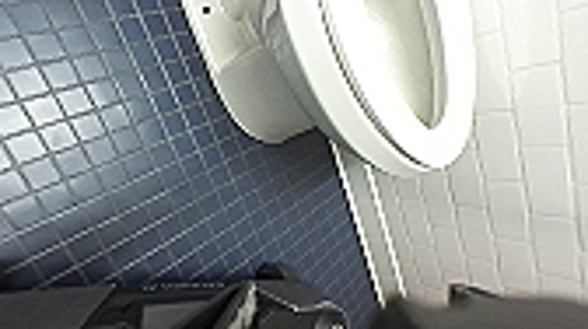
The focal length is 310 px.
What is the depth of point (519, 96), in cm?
58.7
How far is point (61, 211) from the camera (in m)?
0.584
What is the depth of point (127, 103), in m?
0.655
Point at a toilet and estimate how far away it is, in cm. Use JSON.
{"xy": [355, 68], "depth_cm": 40.6}
